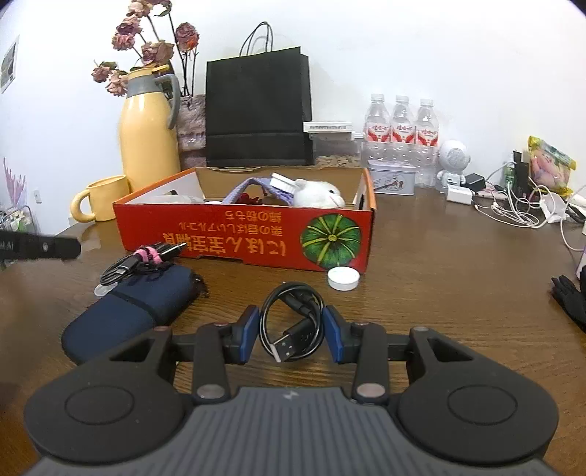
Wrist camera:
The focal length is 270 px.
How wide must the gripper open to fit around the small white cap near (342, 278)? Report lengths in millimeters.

30 mm

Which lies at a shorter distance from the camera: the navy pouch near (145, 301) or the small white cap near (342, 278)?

the navy pouch

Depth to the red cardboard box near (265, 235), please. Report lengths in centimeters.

27.4 cm

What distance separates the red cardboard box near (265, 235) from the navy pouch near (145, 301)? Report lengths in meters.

0.133 m

